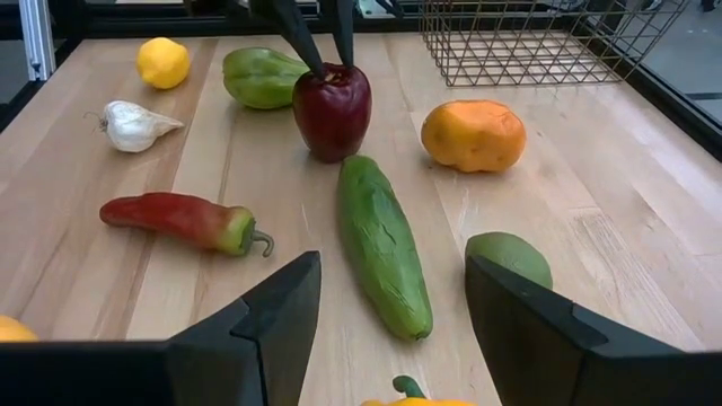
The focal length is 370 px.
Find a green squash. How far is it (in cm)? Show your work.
Location: (262, 73)
Endpoints: (247, 106), (272, 50)
Size in pixels = √((272 − 247)² + (106 − 50)²) = 61 px
True size ≈ 6.5 cm
Distance = focal length × true size ÷ size in pixels = 370 × 6.5 ÷ 61 = 39.4 cm
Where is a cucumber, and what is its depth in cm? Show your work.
Location: (377, 237)
Endpoints: (350, 262), (411, 236)
Size in pixels = √((411 − 350)² + (262 − 236)²) = 66 px
True size ≈ 4.6 cm
Distance = focal length × true size ÷ size in pixels = 370 × 4.6 ÷ 66 = 25.8 cm
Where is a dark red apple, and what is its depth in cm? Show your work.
Location: (332, 100)
Endpoints: (299, 128), (370, 93)
Size in pixels = √((370 − 299)² + (128 − 93)²) = 79 px
True size ≈ 6.8 cm
Distance = focal length × true size ÷ size in pixels = 370 × 6.8 ÷ 79 = 31.8 cm
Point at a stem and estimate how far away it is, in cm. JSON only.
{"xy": [404, 384], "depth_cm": 18.5}
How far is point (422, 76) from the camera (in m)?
0.465
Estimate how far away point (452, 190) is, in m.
0.330
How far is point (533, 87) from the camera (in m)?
0.455
